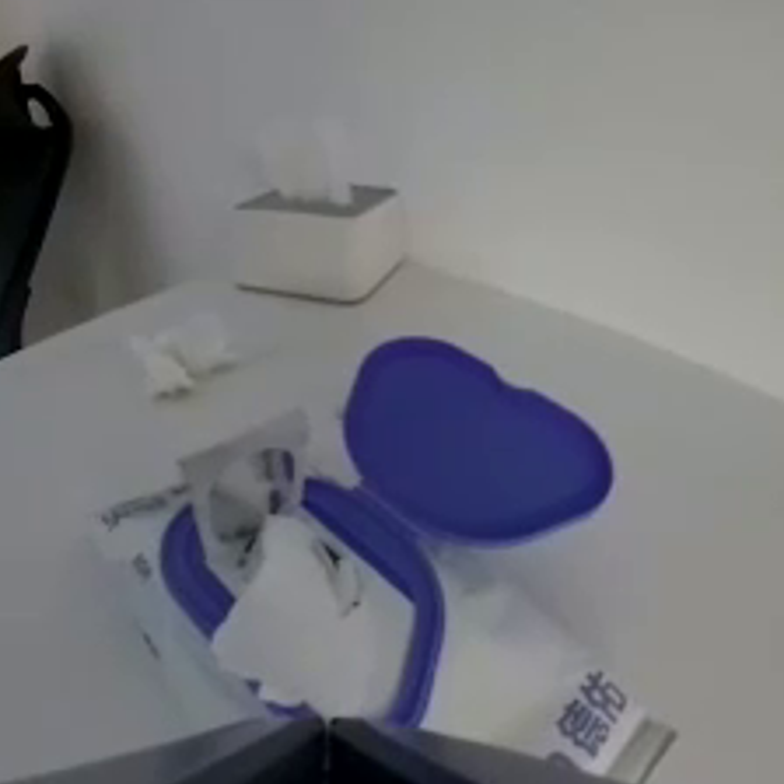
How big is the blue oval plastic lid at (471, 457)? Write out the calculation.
Physical size ≈ 9.5 cm
Opposite edges: (355, 391), (577, 517)
Size in pixels = √((577 - 355)² + (517 - 391)²) = 255 px
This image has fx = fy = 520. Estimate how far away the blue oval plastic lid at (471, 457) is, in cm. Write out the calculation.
Distance = focal length × physical size / size in pixels = 520 × 9.5 / 255 = 19.4 cm
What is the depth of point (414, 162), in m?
0.435
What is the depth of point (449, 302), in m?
0.426
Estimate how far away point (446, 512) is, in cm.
17.7
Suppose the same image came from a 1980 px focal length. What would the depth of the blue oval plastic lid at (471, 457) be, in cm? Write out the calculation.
Distance = focal length × physical size / size in pixels = 1980 × 9.5 / 255 = 73.8 cm
